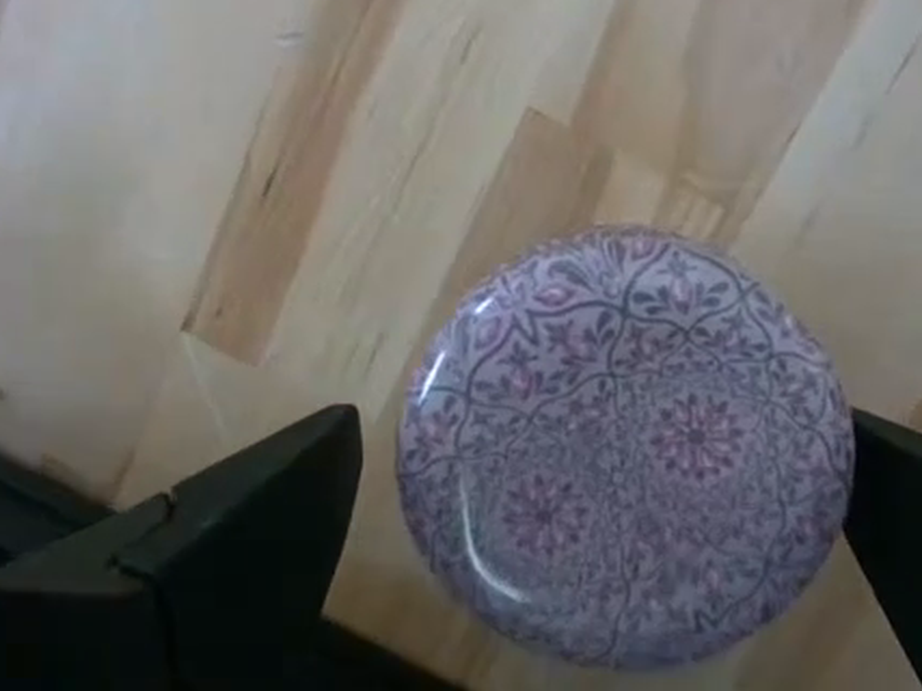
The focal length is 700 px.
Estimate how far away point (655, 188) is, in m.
0.125
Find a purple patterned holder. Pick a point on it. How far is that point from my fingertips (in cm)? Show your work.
Where the fingertips would meet: pixel (595, 436), depth ≈ 11.0 cm
Purple patterned holder: pixel (627, 443), depth ≈ 9.0 cm
Forward = object depth − fingertip depth = 9.0 − 11.0 = -2.0 cm
Right of the fingertips ≈ 0.2 cm
Down from the fingertips ≈ -0.2 cm
Total distance = √(forward² + right² + down²) = √((-2.0)² + 0.2² + (-0.2)²) = 2.0 cm
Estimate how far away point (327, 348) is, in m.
0.135
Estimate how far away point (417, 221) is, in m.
0.129
